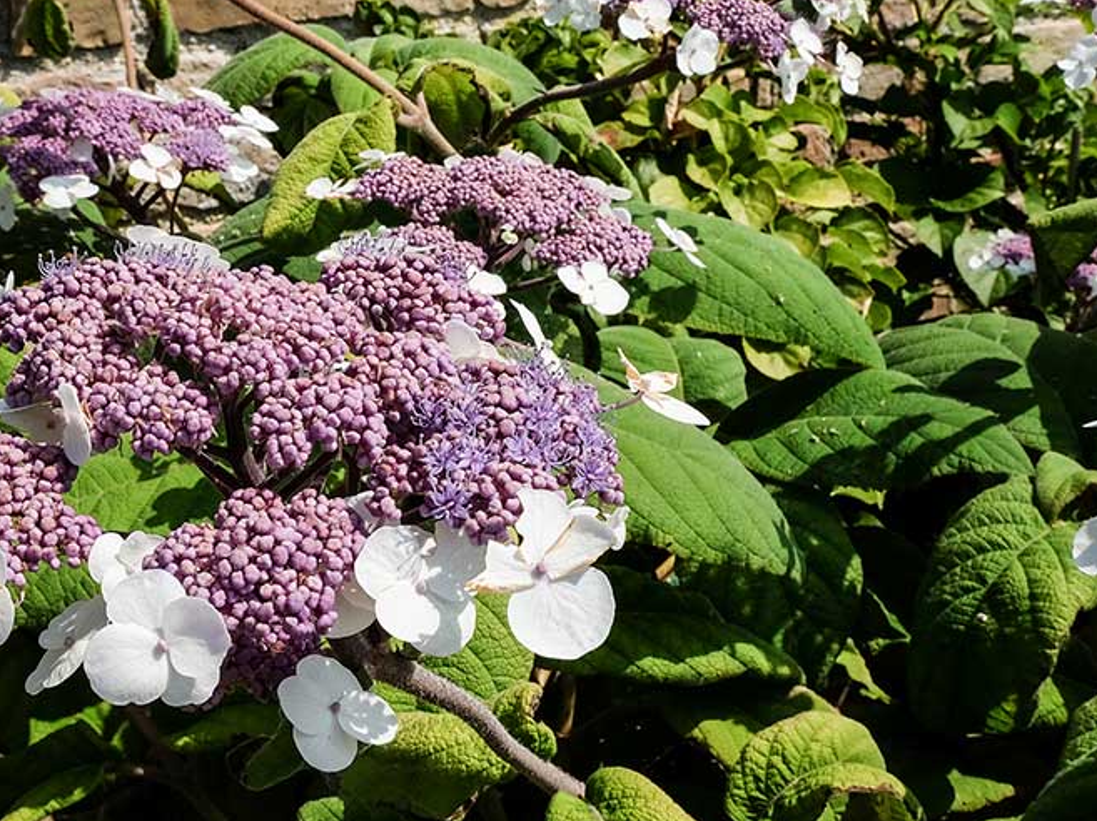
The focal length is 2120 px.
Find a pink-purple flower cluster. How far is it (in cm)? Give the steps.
Pixel: (511, 211)
Edges: (363, 174), (652, 246)
Apparent span = sqrt((652 - 363)^2 + (246 - 174)^2) = 298 px
Real span: about 10.9 cm
Depth = focal length * real span / apparent span = 2120 * 10.9 / 298 = 77.5 cm
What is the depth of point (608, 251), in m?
0.78
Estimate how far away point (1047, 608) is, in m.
0.80
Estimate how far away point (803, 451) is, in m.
0.87
